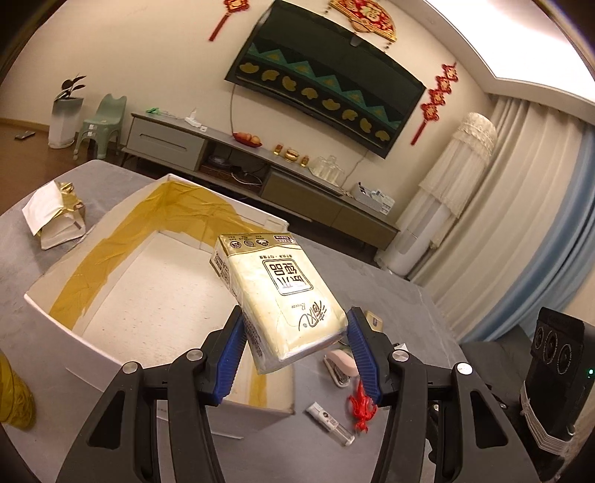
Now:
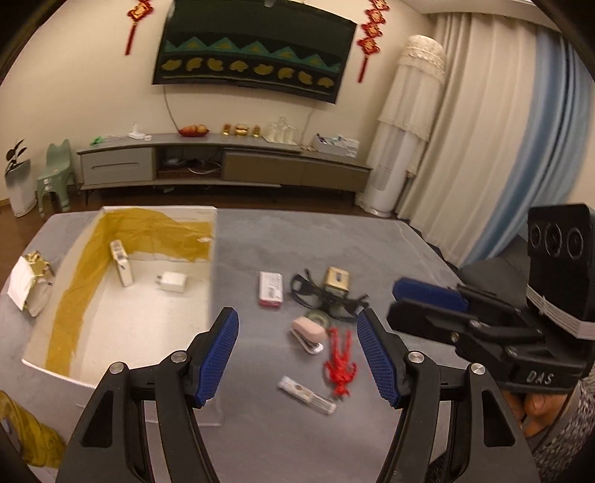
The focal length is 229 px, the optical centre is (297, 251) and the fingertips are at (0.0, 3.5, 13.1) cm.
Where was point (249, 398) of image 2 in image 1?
[276, 416]
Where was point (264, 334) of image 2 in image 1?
[299, 357]
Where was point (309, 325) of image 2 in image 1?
[347, 358]
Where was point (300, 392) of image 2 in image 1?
[326, 420]
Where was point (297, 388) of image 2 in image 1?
[324, 416]
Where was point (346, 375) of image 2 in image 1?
[368, 412]
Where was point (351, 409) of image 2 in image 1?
[365, 444]
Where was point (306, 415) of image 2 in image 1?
[325, 442]
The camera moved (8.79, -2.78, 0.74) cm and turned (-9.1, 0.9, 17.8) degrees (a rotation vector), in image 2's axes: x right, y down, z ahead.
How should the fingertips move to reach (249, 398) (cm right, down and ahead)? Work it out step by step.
Same point in image 1: (276, 416)
Lens distortion: too large to triangulate
Depth by eye ≈ 24.4 cm
Right of the camera ≈ -6.1 cm
Down from the camera ≈ 18.8 cm
Offset = (right, down, depth) − fingertips = (-6.1, 18.8, 24.4) − (0.0, 3.5, 13.1) = (-6.1, 15.3, 11.3) cm
Would the fingertips close on that exact spot? no
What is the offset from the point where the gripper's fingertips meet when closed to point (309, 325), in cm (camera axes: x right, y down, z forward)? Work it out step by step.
Same point in image 1: (347, 358)
Lens distortion: too large to triangulate
Depth by eye ≈ 31.8 cm
Right of the camera ≈ 1.8 cm
Down from the camera ≈ 10.7 cm
Offset = (right, down, depth) − fingertips = (1.8, 10.7, 31.8) − (0.0, 3.5, 13.1) = (1.8, 7.2, 18.7) cm
Would the fingertips close on that exact spot? no
